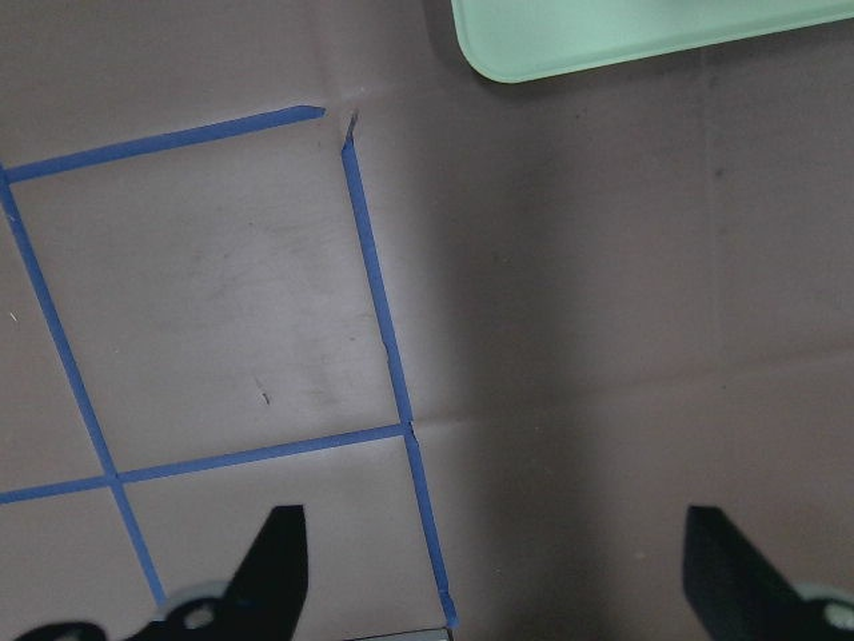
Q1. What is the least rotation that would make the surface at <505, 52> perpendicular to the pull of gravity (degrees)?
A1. approximately 1°

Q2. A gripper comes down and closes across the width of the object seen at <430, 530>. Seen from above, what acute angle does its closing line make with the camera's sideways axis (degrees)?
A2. approximately 14°

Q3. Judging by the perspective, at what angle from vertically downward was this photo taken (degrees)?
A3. approximately 17°

